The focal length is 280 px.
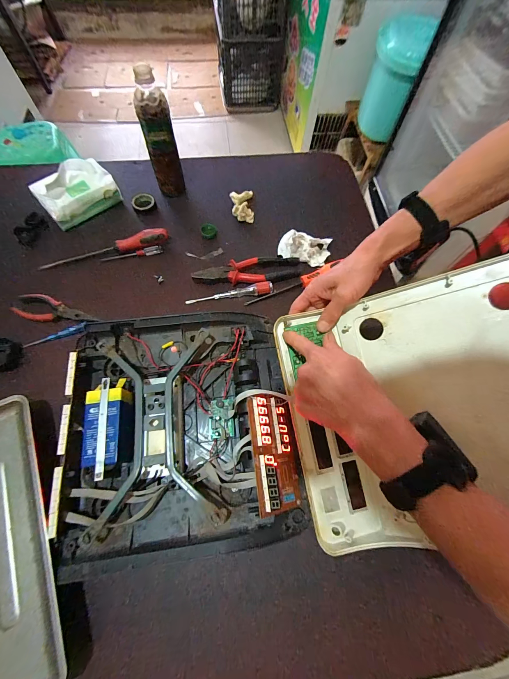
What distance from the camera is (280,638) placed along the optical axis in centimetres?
35.3

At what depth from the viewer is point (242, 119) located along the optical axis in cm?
191.2

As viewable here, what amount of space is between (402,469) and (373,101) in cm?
148.9

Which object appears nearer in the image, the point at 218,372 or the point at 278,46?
the point at 218,372

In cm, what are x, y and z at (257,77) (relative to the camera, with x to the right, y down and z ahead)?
(2.0, -168.9, 177.6)

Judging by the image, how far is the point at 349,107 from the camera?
142.9 cm

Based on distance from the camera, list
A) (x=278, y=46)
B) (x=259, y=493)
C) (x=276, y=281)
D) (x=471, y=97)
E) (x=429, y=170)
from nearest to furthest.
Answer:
(x=259, y=493) < (x=276, y=281) < (x=471, y=97) < (x=429, y=170) < (x=278, y=46)

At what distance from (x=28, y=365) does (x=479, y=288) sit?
67.9 centimetres

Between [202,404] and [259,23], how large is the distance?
2221 mm

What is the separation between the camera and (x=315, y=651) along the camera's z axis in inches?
13.50

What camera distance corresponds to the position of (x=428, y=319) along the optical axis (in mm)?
360

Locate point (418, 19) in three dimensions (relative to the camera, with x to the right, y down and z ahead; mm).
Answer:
(641, -1249, 1075)

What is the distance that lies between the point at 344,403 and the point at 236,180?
2.061 feet

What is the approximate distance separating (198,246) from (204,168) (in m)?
0.228

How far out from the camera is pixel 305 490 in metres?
0.391

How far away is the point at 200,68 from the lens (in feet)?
6.664

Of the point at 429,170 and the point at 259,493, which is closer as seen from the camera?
the point at 259,493

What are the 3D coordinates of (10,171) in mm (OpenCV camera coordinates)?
(-557, -382, 627)

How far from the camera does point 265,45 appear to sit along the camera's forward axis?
5.386ft

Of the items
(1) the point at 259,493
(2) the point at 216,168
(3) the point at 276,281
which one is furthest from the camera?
(2) the point at 216,168

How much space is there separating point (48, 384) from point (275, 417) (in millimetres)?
386

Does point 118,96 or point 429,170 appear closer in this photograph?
point 429,170

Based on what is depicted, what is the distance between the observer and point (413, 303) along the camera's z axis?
36.7 cm
